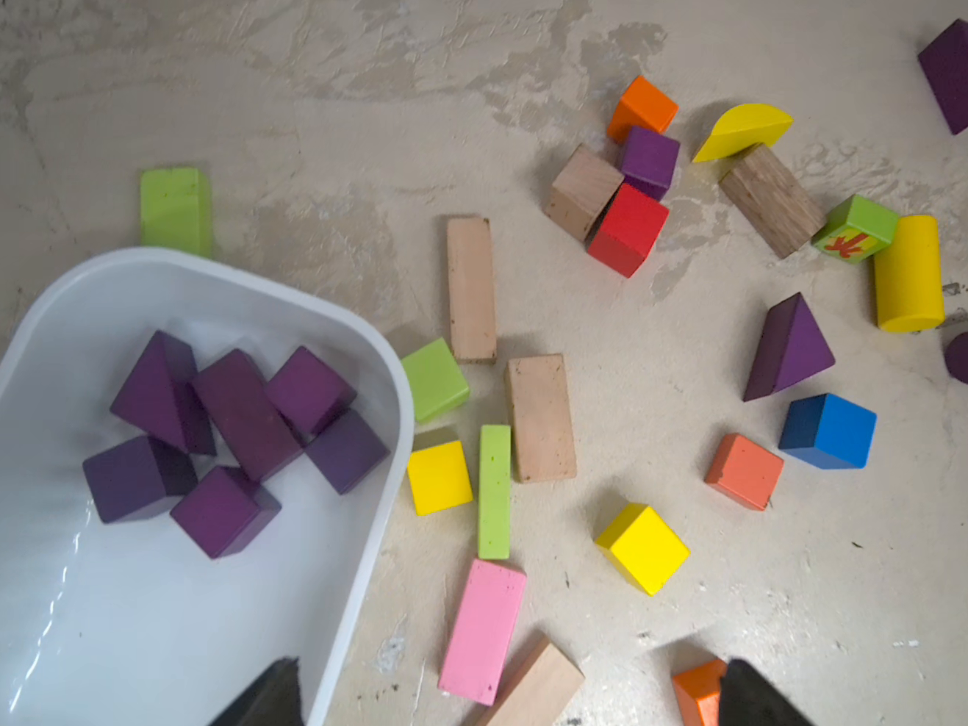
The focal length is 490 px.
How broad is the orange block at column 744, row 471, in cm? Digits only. 3.4
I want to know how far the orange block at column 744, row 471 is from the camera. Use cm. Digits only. 26.1
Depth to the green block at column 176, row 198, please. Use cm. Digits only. 25.6
